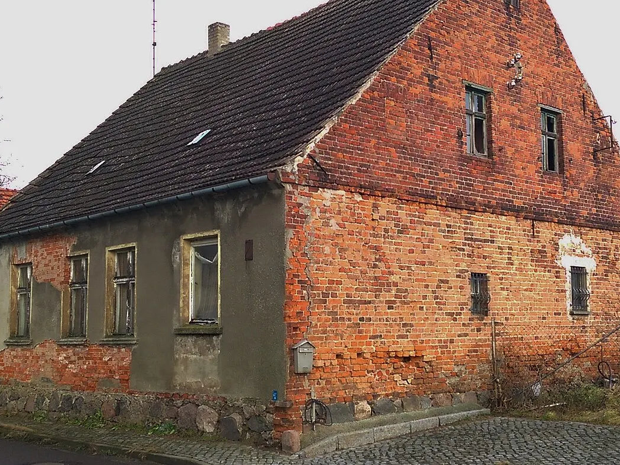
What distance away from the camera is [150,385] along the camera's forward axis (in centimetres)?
1353

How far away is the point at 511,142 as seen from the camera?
583 inches

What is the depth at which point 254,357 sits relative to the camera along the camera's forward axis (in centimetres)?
1157

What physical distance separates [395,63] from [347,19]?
3141 millimetres

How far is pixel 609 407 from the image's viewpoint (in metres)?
13.5

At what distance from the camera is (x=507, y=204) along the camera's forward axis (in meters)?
14.4

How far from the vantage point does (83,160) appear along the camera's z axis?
19.2 meters

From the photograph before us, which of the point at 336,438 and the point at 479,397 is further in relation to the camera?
the point at 479,397

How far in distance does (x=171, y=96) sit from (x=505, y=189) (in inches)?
331

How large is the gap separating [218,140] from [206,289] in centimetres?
279

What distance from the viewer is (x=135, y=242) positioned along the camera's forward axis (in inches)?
564

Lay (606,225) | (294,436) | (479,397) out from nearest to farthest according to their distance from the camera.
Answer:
(294,436)
(479,397)
(606,225)

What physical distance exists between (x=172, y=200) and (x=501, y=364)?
6.03 metres

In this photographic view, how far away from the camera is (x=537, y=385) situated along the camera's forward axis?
1413 centimetres

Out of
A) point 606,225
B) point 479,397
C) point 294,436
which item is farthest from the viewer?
point 606,225

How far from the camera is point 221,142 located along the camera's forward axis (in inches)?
555

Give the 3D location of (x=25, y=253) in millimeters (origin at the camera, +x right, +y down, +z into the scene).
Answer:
(-5961, 444, 17594)

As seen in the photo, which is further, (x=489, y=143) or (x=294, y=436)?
(x=489, y=143)

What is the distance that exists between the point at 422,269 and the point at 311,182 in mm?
2525

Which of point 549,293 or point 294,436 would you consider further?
point 549,293

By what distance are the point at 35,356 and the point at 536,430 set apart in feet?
33.1

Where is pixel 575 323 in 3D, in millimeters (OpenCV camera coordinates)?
(4978, 1708, 15454)

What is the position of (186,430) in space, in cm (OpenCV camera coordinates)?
(-186, 299, 1253)
